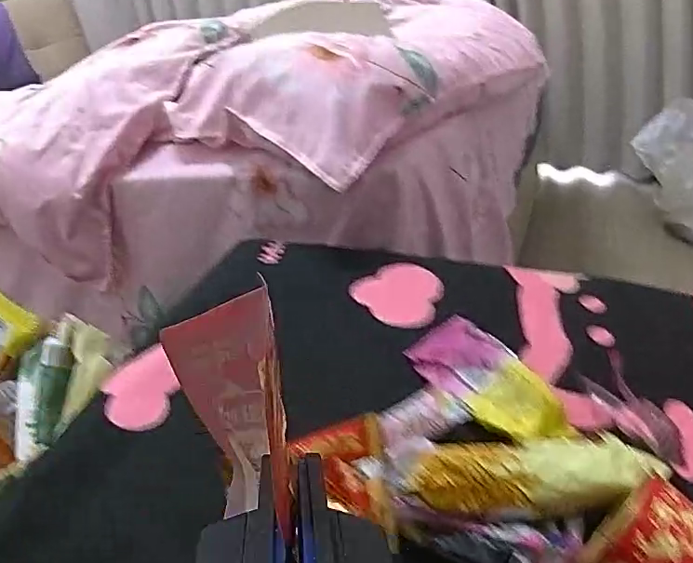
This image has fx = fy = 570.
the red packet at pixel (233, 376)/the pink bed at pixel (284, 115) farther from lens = the pink bed
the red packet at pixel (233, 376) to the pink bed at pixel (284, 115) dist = 0.461 meters
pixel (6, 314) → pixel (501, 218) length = 0.701 meters
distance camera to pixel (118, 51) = 0.766 meters
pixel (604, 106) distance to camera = 2.007 meters
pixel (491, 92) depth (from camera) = 0.728 meters
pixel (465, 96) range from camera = 0.662 meters
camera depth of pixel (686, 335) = 0.415 meters
